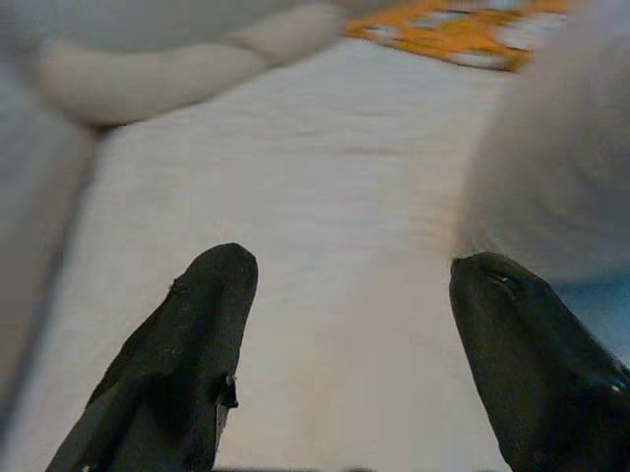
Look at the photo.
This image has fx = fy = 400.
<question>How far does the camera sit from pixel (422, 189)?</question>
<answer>45.8 centimetres</answer>
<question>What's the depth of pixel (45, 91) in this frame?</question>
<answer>83.9 centimetres</answer>
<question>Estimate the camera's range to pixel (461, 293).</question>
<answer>9.7 centimetres</answer>
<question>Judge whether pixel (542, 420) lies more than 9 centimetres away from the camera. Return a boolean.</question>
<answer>false</answer>
